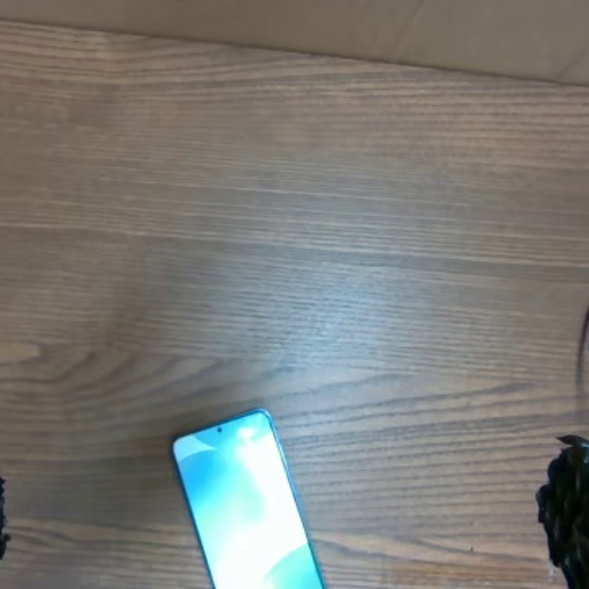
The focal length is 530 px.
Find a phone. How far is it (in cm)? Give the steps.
Position in the image: (229, 458)
Edge pixels: (196, 527), (296, 496)
Apparent size = √((296 − 196)² + (527 − 496)²) = 105 px
True size ≈ 7.5 cm
Distance = focal length × true size ÷ apparent size = 530 × 7.5 ÷ 105 = 37.9 cm
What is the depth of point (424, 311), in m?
0.419
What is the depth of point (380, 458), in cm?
40.1
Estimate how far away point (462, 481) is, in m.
0.404
